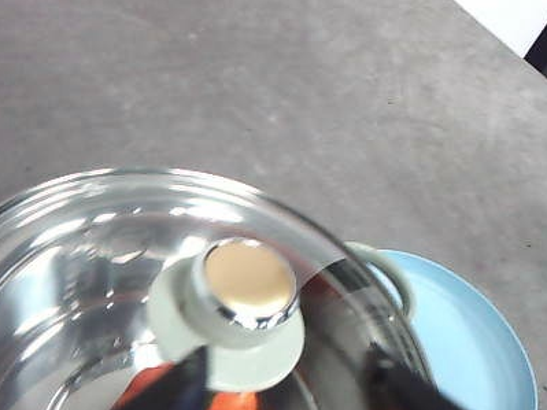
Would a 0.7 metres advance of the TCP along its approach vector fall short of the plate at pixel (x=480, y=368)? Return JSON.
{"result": false}

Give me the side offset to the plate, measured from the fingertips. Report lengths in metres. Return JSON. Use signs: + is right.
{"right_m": 0.164}

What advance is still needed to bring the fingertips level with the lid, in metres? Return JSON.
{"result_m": 0.202}

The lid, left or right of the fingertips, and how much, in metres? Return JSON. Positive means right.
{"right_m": -0.102}

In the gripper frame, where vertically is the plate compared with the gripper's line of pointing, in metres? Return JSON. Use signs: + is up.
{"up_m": -0.217}

